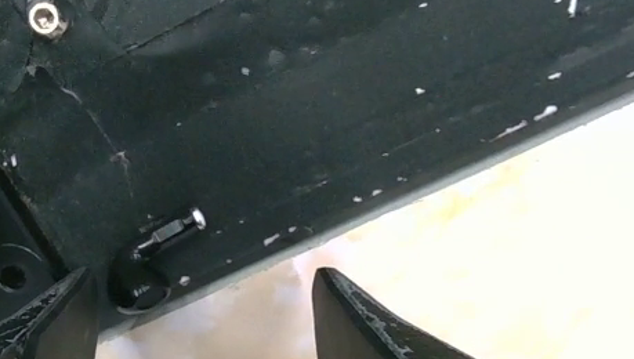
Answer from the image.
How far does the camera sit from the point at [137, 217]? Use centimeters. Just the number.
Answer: 14.9
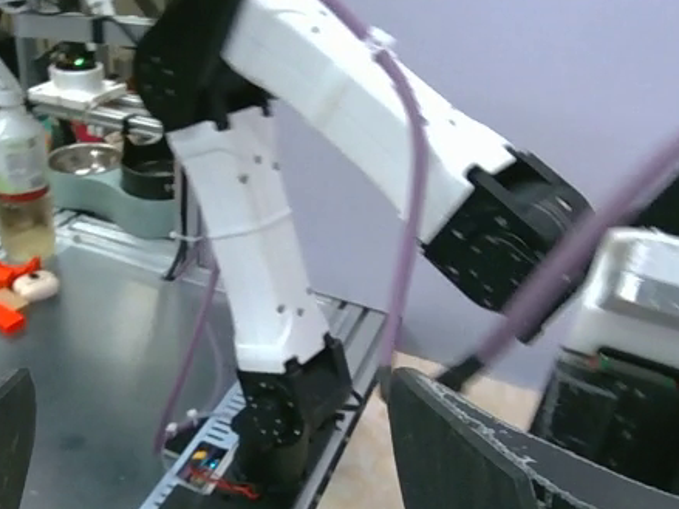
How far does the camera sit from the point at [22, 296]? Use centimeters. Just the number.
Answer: 77.0
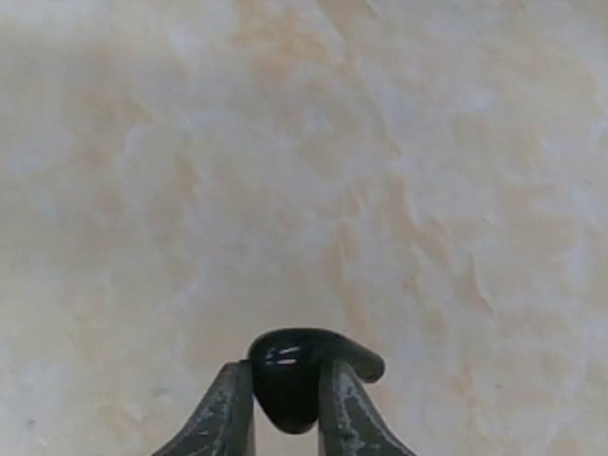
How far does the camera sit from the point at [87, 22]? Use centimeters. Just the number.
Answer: 35.7
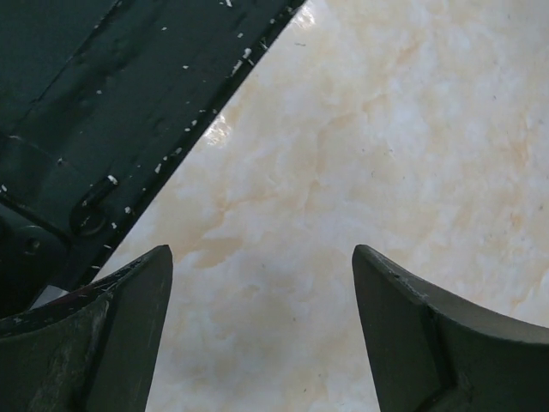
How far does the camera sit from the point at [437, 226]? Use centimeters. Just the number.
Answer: 24.4
